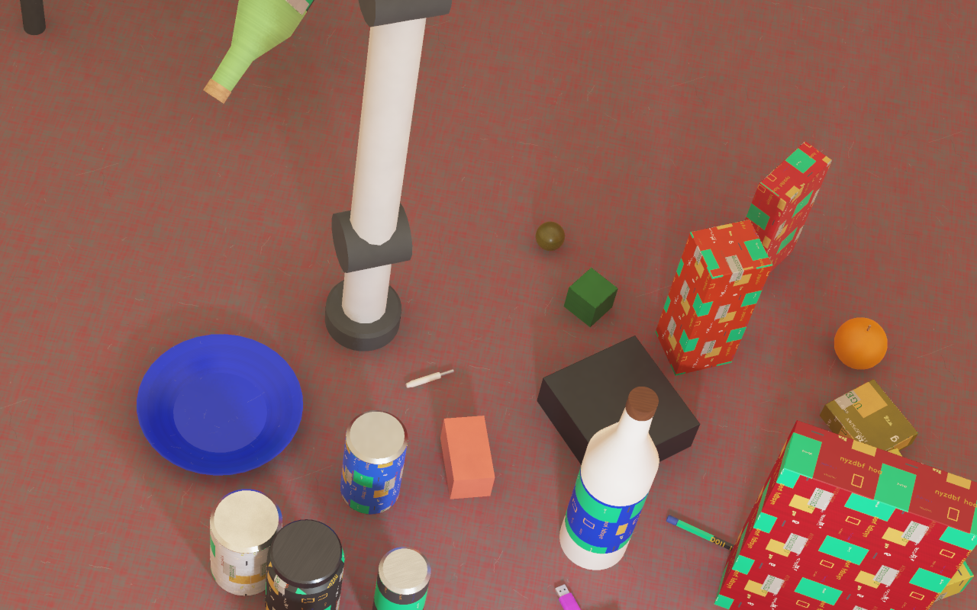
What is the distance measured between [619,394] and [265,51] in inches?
24.13

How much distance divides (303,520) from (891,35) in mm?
1164

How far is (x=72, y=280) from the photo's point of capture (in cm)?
217.0

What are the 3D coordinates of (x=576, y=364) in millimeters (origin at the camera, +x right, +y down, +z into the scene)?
(101, 69, 2124)

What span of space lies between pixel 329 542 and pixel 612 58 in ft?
2.910

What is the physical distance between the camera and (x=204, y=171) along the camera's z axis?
2.282 metres

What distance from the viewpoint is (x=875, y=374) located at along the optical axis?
2.230 m

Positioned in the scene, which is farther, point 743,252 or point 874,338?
point 874,338

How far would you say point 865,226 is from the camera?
235.8cm

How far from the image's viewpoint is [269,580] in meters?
1.887

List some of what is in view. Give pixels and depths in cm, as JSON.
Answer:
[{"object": "box", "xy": [604, 396], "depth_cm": 210.4}, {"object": "can", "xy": [373, 461], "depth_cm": 194.5}]

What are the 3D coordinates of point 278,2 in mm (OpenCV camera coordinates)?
(-254, -366, 2235)

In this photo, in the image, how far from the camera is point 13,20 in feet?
7.816

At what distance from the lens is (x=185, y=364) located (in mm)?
2109

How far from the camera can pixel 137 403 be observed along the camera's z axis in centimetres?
206.0

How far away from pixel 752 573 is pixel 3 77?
44.19 inches

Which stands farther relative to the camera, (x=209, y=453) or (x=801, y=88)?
(x=801, y=88)

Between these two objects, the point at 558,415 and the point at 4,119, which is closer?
the point at 558,415
